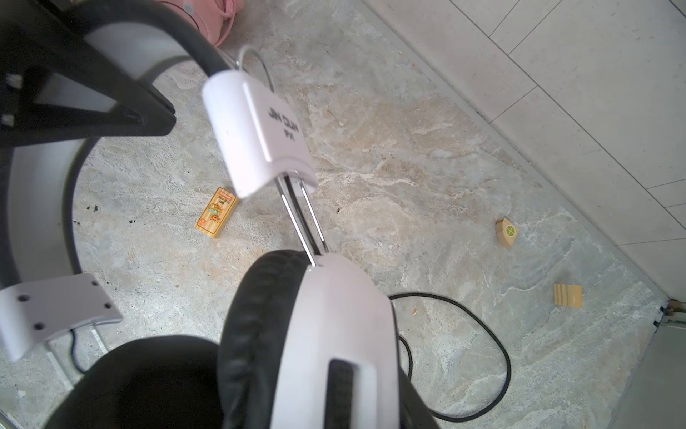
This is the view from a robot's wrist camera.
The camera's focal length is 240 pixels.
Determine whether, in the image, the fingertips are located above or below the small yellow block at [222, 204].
The fingertips appear below the small yellow block at [222, 204] in the image.
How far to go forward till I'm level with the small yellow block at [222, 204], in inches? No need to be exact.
Close to 10 in.
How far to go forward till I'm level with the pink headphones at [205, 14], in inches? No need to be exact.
Close to 13 in.
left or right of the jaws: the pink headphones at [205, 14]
Looks like left.
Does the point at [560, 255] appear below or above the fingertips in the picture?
In the picture, the point at [560, 255] is above the fingertips.
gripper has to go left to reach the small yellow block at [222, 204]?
yep
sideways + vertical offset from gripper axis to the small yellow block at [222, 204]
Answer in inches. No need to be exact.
You'd move 6 in left and 1 in down.
